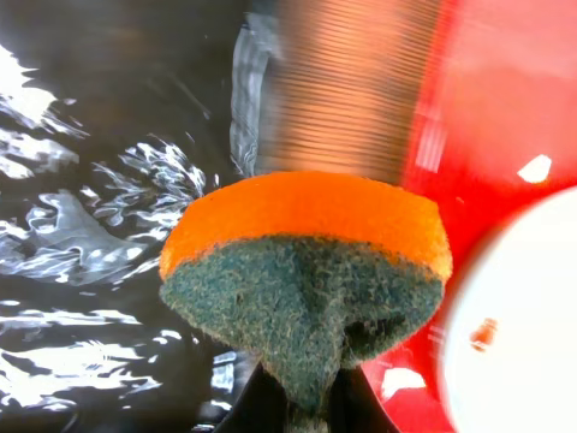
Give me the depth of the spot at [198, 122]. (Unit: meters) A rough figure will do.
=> ~0.17 m
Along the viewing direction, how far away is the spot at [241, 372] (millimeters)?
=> ~206 mm
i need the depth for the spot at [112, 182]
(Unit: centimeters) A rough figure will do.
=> ~17 cm
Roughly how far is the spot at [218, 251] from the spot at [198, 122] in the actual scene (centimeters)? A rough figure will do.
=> ~12 cm
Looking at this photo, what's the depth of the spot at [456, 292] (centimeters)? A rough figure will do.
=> ~22 cm
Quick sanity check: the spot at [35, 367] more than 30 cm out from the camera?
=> No
